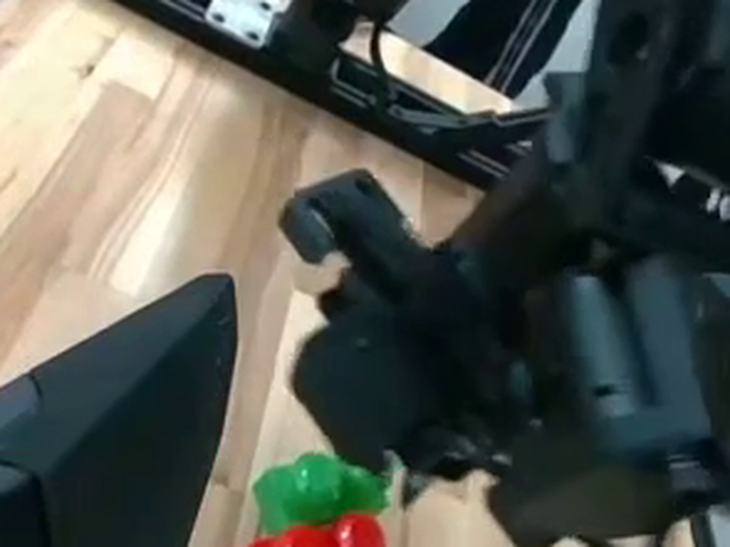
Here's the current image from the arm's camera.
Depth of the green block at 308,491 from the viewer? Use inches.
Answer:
15.1 in.
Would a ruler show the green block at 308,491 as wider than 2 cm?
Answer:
Yes.
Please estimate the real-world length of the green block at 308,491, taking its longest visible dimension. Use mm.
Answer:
About 61 mm.
